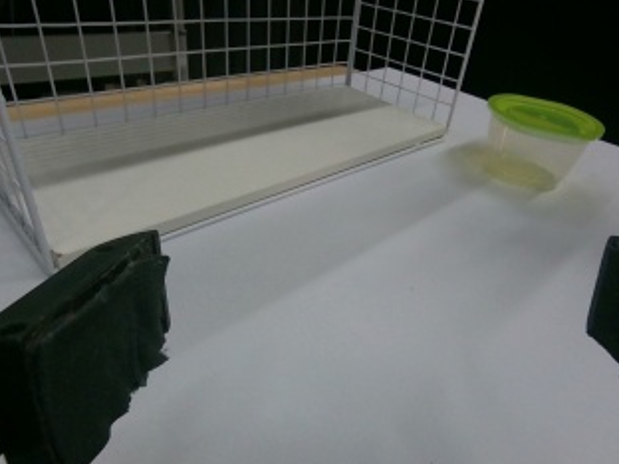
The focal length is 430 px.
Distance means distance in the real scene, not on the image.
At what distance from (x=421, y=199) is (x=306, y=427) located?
0.227m

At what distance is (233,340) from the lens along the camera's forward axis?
0.214 m

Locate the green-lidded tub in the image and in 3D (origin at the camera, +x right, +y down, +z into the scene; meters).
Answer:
(536, 141), at (0.198, -0.079, 0.361)

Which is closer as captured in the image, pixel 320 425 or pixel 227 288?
pixel 320 425

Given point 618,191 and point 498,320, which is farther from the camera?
point 618,191

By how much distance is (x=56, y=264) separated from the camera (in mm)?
235

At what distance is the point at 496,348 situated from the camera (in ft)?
0.734

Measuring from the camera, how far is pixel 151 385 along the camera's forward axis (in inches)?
7.43

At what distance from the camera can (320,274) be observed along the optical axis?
0.262 metres

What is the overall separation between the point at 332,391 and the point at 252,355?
4.1 cm

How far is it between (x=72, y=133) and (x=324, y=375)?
284 millimetres

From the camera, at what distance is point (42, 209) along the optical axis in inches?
10.28

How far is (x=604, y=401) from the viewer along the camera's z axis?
20.0cm

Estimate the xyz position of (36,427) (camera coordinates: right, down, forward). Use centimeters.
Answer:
(-3.5, 2.5, 5.8)

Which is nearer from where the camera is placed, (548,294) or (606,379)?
(606,379)

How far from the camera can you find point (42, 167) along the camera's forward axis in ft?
0.989

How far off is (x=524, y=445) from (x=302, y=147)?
277 mm

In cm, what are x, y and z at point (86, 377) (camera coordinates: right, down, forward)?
(-3.3, 2.2, 6.5)
